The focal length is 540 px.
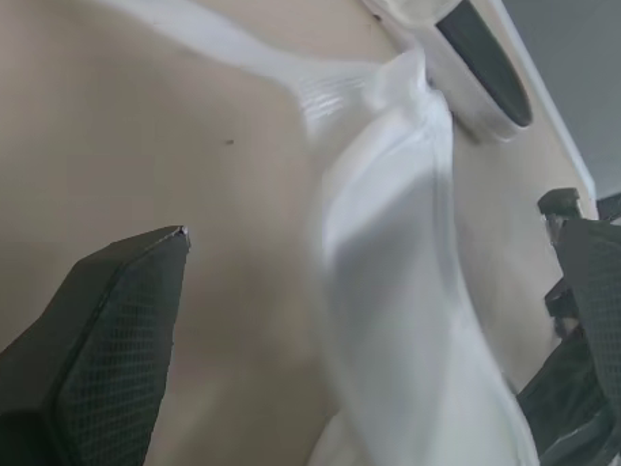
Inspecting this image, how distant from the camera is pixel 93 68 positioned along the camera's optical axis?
0.125m

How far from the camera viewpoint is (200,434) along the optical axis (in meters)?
0.111

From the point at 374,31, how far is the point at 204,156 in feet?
0.538

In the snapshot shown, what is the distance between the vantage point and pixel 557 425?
165 mm

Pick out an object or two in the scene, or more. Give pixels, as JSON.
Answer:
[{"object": "strap", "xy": [394, 247]}]

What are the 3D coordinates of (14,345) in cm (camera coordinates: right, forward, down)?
(-3.5, 6.5, 1.3)

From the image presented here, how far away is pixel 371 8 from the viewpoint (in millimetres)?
267

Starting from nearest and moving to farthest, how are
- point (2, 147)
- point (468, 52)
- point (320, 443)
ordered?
1. point (2, 147)
2. point (320, 443)
3. point (468, 52)

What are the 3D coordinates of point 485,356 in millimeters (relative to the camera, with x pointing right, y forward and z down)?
(51, 155, 36)

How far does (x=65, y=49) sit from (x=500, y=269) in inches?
9.63

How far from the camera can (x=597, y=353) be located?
8.5cm

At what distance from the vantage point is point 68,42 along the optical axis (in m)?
0.122

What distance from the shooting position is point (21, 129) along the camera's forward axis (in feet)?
0.350

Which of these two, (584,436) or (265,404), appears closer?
(265,404)

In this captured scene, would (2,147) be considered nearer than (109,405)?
No

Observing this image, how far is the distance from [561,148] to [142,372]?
21.26 inches

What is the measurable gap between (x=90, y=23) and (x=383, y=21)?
179 mm

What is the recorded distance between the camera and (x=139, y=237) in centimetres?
9.2
